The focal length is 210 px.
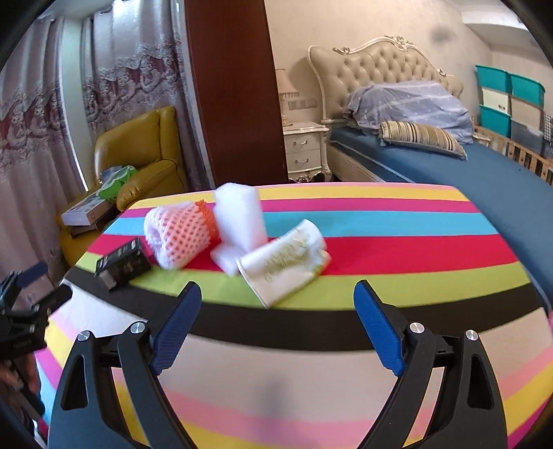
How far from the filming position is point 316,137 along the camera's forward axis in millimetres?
1519

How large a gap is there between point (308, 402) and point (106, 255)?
314mm

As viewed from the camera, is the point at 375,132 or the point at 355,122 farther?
the point at 355,122

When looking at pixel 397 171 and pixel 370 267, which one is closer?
pixel 370 267

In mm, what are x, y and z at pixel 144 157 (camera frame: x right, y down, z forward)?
(-1012, -536, 1310)

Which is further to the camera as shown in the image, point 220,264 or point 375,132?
point 375,132

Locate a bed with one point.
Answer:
(484, 172)

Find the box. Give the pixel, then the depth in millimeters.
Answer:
(120, 262), 227 millimeters

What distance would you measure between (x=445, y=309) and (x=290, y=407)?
0.172 m

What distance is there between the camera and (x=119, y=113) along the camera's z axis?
135.8cm

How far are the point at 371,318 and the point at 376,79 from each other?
218.7 cm

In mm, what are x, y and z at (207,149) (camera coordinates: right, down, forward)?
(-245, -274, 676)

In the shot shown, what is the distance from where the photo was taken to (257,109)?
628 millimetres

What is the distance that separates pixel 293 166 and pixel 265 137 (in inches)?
37.68

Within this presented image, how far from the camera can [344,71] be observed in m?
1.437

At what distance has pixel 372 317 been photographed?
85 millimetres

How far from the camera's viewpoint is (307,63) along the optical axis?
1463 millimetres

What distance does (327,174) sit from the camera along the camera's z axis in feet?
5.571

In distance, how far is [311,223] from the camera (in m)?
0.210
